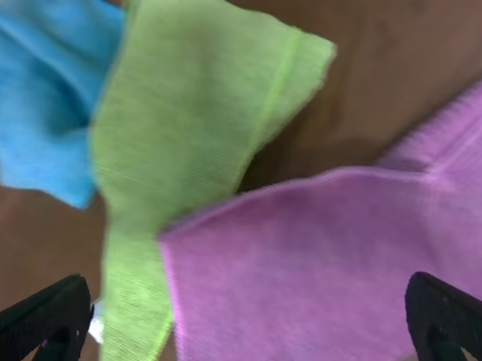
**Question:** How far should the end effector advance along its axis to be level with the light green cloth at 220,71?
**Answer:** 14.6 centimetres along the approach axis.

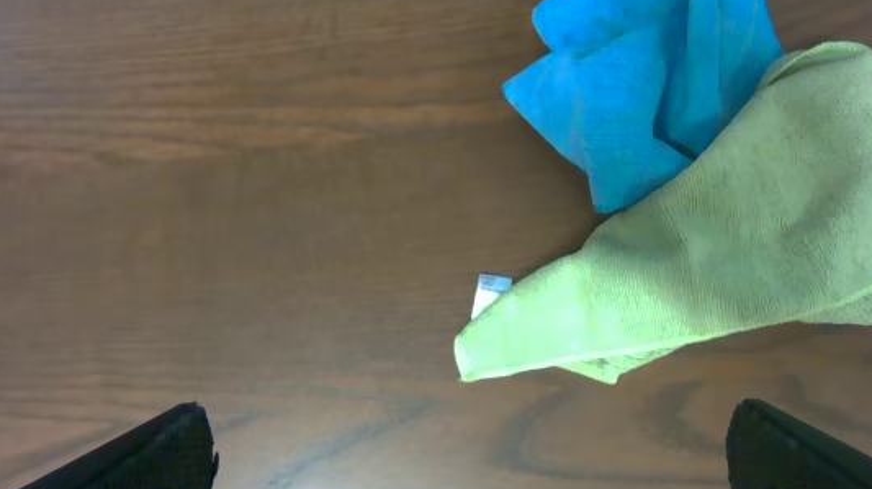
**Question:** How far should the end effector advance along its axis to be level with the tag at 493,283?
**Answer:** 22.5 centimetres along the approach axis.

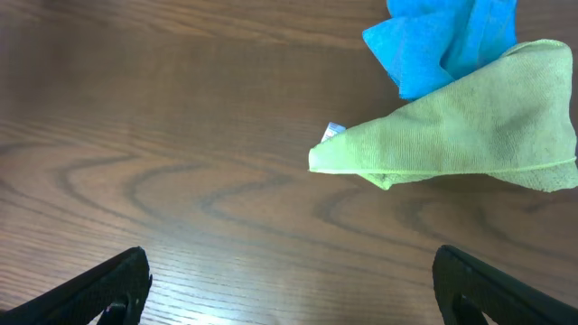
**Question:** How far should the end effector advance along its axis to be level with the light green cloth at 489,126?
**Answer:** 21.5 centimetres along the approach axis.

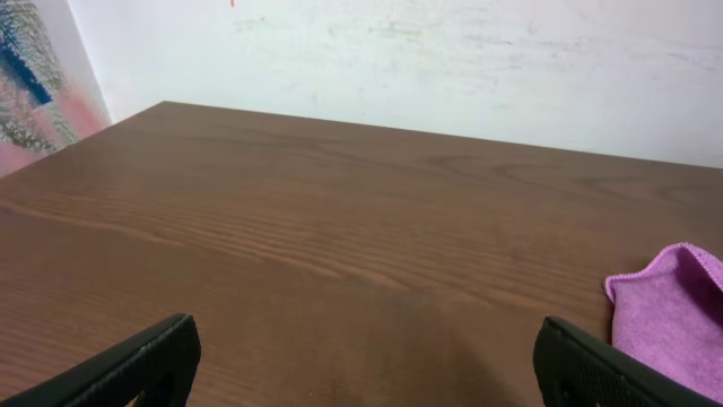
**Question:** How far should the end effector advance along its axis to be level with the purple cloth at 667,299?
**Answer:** 18.0 centimetres along the approach axis.

